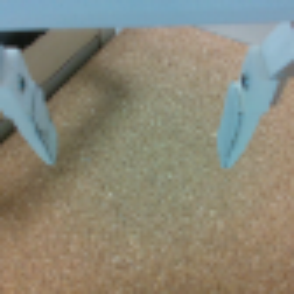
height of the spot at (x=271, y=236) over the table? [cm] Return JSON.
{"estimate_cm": 0.0}
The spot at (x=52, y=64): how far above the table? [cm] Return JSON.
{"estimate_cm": 2.3}
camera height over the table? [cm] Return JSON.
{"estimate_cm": 32.6}
